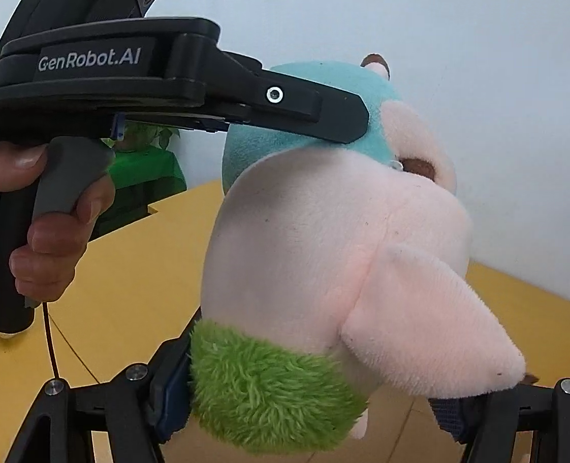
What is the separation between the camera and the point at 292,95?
0.081 m

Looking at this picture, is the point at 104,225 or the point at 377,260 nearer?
the point at 377,260

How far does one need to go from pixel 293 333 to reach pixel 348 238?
3.1cm

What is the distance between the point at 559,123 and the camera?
1.570 feet

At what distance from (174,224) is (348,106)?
0.662 metres

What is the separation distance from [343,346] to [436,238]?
0.141 ft

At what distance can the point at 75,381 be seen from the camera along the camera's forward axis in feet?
1.011

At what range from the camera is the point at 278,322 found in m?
0.085

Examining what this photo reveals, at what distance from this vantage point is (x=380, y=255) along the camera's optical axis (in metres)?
0.083

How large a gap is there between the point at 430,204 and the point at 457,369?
51mm

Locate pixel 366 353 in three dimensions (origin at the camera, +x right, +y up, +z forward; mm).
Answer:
(21, -32, 75)

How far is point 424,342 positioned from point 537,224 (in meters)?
0.796

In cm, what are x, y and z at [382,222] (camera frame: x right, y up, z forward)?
(2.8, 0.2, 8.6)

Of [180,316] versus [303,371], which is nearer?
[303,371]

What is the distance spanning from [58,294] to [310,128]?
13.3 centimetres

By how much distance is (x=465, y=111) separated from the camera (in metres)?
0.605

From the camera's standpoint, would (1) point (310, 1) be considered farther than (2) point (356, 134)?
Yes

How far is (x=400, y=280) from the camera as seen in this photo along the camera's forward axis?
76 millimetres

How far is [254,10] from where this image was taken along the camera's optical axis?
2.545 feet

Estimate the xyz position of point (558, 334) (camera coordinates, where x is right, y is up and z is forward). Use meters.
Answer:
(0.596, -0.237, 0.461)

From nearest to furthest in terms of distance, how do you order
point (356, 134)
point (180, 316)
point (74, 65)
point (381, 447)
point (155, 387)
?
point (74, 65) → point (155, 387) → point (356, 134) → point (381, 447) → point (180, 316)

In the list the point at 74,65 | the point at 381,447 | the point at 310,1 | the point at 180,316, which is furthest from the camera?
the point at 310,1

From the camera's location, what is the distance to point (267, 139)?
4.18 inches
